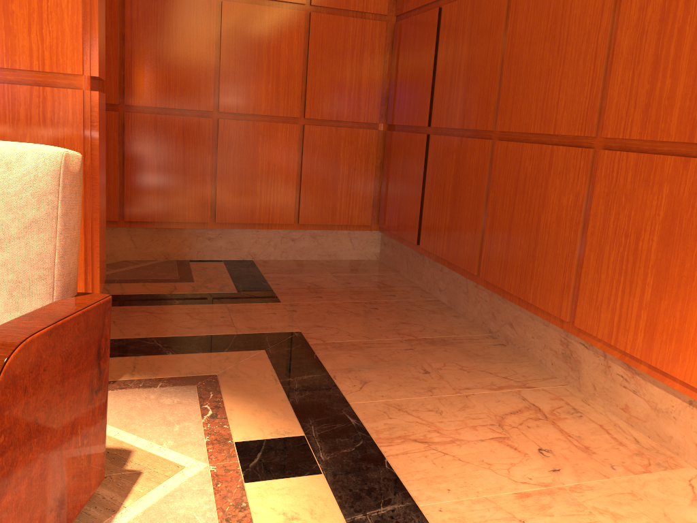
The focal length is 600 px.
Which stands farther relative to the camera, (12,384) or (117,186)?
(117,186)

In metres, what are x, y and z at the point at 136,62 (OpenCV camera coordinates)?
(-1.43, -1.17, 4.06)

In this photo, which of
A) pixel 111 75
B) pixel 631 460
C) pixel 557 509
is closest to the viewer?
pixel 557 509

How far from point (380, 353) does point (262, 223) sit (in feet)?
6.36

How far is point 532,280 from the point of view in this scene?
2874 millimetres

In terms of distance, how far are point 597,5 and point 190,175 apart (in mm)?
2876

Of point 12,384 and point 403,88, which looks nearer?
point 12,384

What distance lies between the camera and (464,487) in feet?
6.09

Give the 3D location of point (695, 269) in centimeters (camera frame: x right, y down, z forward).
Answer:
(116, 11, 202)

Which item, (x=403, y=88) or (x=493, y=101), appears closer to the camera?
(x=493, y=101)

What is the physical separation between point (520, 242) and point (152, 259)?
269 cm

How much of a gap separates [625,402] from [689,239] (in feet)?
2.39

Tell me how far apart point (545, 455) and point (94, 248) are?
1.75 meters

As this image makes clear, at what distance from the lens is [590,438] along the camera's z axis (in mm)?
2222

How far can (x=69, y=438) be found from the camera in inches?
57.3

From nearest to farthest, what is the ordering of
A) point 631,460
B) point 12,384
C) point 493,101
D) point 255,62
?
point 12,384 → point 631,460 → point 493,101 → point 255,62

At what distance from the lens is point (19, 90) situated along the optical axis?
1976 mm

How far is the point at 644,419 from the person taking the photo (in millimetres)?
2286

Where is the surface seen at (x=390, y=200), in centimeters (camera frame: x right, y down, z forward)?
(32, -28, 459)

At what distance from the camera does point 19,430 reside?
1.23 meters

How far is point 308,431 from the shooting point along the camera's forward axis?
2128 millimetres

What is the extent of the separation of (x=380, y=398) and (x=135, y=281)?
81.1 inches

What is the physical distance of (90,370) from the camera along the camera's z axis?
1548 millimetres
